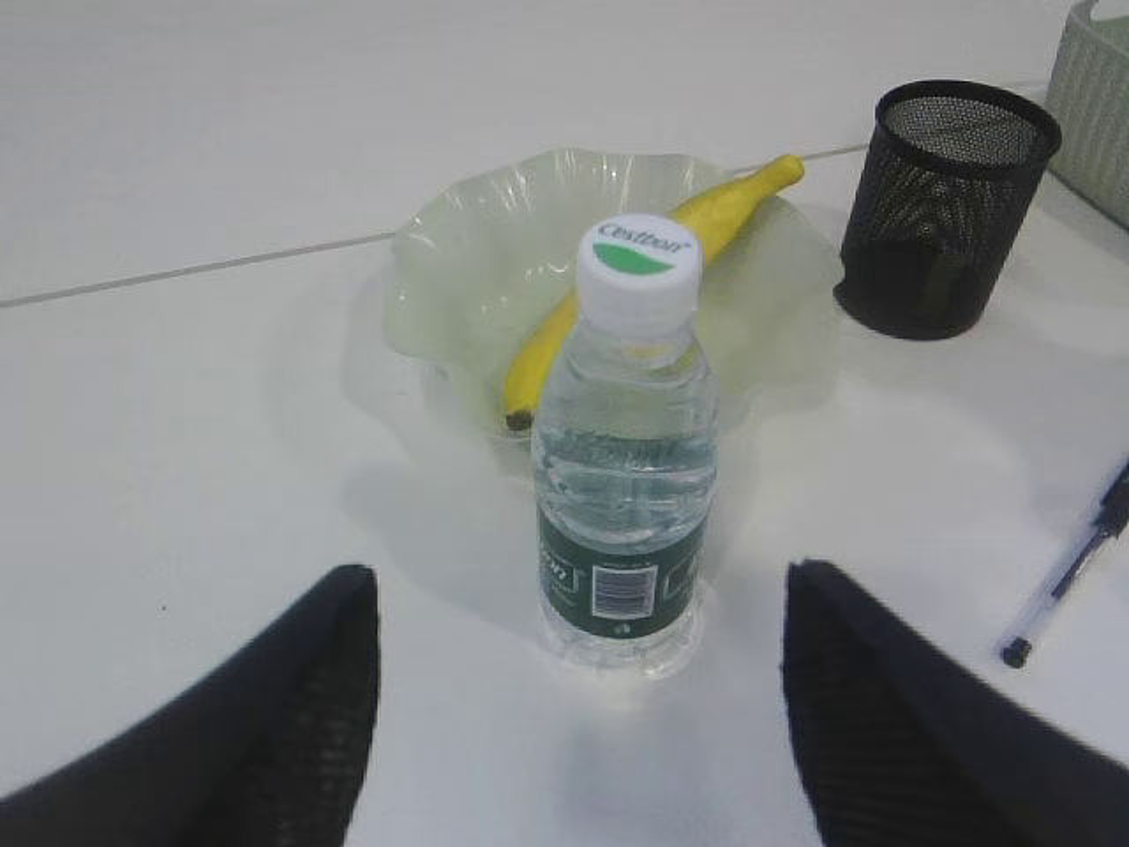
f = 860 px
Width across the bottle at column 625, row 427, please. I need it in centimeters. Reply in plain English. The physical width of the bottle at column 625, row 427 comes out to 5.5 centimeters.
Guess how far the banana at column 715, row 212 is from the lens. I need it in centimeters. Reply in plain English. Measured from the camera, the banana at column 715, row 212 is 43.7 centimeters away.
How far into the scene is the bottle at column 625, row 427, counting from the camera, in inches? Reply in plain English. In this image, the depth of the bottle at column 625, row 427 is roughly 9.6 inches.
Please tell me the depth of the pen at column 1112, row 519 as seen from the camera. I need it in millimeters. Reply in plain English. Measured from the camera, the pen at column 1112, row 519 is 369 millimeters away.
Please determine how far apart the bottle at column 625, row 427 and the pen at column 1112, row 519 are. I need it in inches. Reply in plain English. Measured point to point, the bottle at column 625, row 427 and the pen at column 1112, row 519 are 9.9 inches apart.
